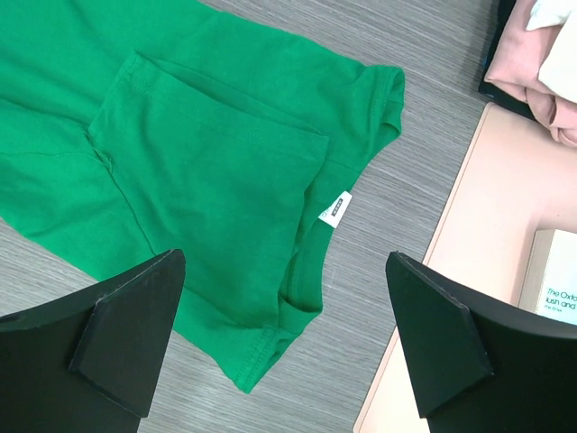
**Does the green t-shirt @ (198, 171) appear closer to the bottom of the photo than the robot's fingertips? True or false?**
False.

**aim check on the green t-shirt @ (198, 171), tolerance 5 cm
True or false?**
False.

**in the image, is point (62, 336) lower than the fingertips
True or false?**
True.

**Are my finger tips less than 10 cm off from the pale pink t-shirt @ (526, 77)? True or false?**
False.

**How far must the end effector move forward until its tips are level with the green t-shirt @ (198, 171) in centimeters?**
11.6 cm.

